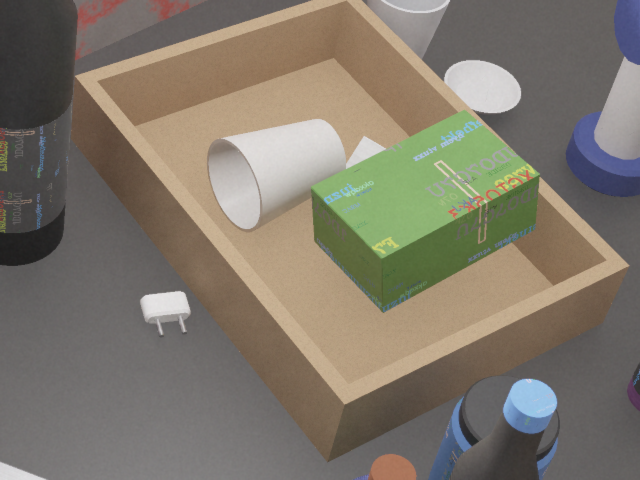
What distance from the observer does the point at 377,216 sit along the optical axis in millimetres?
1221

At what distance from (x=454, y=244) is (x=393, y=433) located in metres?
0.160

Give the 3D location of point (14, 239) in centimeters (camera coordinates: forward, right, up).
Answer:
(124.3, -24.8, 0.0)

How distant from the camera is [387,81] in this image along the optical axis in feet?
4.758

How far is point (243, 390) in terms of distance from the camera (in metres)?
1.218

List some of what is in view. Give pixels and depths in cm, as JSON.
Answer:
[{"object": "box", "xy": [424, 209], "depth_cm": 122.5}, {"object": "bowl", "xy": [483, 86], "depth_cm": 151.9}]

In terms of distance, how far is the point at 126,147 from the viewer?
1288mm

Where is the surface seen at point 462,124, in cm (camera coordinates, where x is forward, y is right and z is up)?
(129.3, 12.0, 9.7)

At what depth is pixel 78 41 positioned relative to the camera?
1836 mm

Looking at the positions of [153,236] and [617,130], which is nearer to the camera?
[153,236]

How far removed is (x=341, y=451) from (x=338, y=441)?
1.9 cm

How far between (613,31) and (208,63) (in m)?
0.473

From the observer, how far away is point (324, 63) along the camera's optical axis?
1504 millimetres

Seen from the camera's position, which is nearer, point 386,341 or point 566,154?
point 386,341

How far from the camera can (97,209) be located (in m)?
1.325

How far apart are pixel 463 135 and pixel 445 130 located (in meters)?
0.016

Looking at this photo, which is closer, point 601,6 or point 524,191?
point 524,191

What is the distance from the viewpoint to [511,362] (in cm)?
127.0
